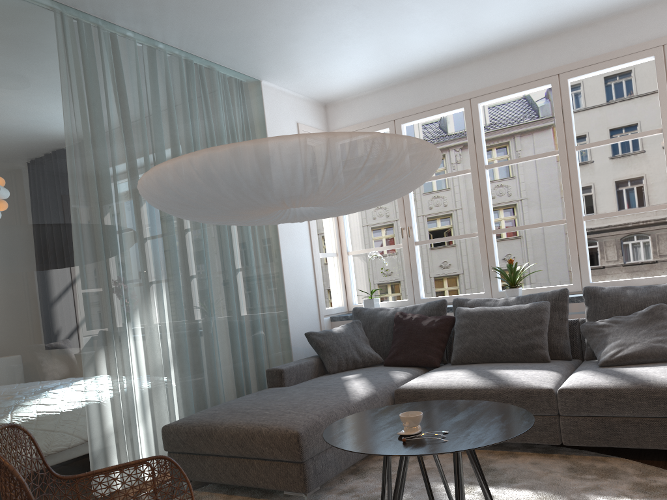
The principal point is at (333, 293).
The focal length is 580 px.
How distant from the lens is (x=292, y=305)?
4721 mm

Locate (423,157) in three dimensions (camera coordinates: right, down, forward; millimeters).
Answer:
(384, -581, 2470)

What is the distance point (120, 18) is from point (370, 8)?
152 centimetres

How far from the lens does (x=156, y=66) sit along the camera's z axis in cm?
371

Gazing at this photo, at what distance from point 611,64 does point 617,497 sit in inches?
123

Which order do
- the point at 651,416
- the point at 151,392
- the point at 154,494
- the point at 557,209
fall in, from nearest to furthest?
the point at 154,494
the point at 651,416
the point at 151,392
the point at 557,209

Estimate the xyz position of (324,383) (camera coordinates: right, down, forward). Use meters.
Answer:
(-0.06, 0.60, 3.82)

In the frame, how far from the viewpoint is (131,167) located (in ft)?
11.4

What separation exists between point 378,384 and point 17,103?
8.27 ft

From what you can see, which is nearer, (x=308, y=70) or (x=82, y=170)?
(x=82, y=170)

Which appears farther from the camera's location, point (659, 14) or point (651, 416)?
point (659, 14)

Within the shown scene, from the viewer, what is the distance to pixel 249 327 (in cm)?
424

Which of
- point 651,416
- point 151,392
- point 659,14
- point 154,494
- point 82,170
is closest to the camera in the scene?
point 154,494

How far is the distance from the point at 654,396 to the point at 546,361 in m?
0.90

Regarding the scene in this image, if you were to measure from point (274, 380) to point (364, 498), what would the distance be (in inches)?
52.2

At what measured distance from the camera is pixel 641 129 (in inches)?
2037

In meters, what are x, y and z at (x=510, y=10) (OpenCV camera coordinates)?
(1.19, -1.91, 3.88)

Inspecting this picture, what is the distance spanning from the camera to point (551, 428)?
307 centimetres

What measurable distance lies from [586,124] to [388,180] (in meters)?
59.4

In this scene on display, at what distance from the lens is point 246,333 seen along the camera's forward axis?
4212 millimetres

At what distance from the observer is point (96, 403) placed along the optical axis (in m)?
3.13

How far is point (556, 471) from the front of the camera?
2910 mm

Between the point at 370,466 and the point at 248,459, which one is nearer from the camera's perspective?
the point at 248,459
